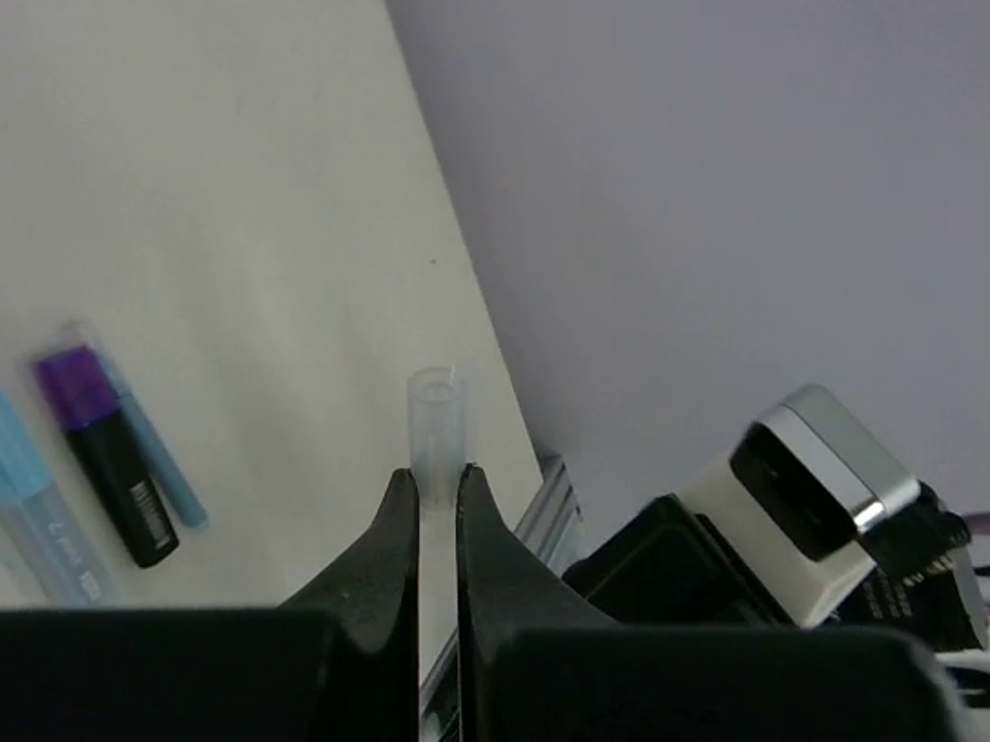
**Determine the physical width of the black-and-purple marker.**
I'd estimate 1.0 inches.

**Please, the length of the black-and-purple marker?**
Estimated 4.1 inches.

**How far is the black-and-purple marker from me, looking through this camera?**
Depth: 12.3 inches.

